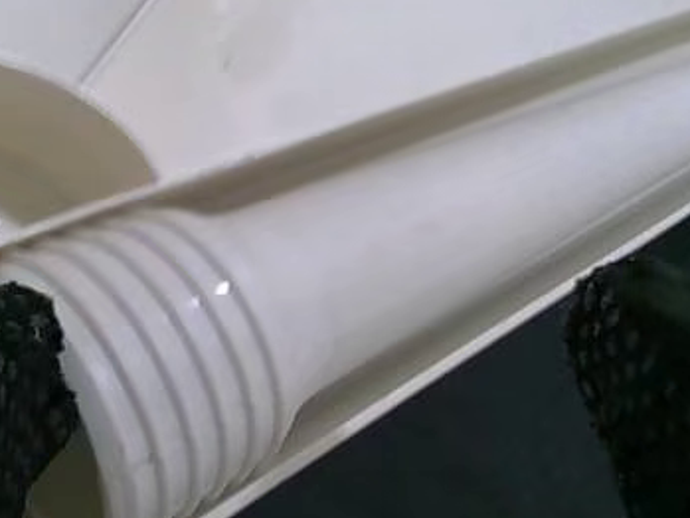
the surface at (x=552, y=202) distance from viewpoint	6.3 inches
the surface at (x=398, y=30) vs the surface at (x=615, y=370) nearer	the surface at (x=615, y=370)
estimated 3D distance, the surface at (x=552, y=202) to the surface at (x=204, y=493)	3.6 inches
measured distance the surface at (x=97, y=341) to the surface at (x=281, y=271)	1.1 inches
